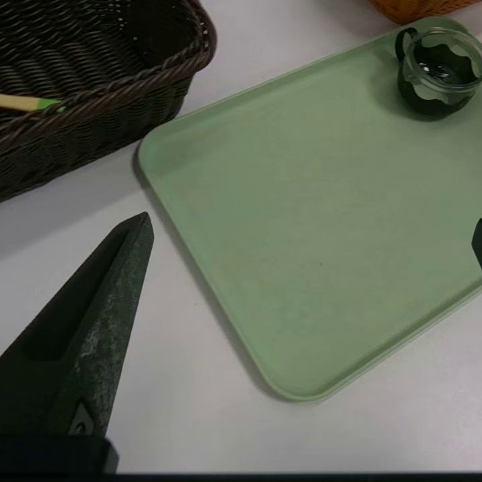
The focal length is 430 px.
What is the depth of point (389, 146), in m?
0.41
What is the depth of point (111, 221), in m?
0.36
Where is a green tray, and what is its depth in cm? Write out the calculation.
Location: (325, 193)
Edge pixels: (296, 70), (458, 305)
Size in pixels = sqrt((458 - 296)**2 + (305 - 70)**2) = 285 px
True size ~ 27.2 cm
Depth = focal length * true size / size in pixels = 430 * 27.2 / 285 = 41.0 cm
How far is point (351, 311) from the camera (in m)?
0.34
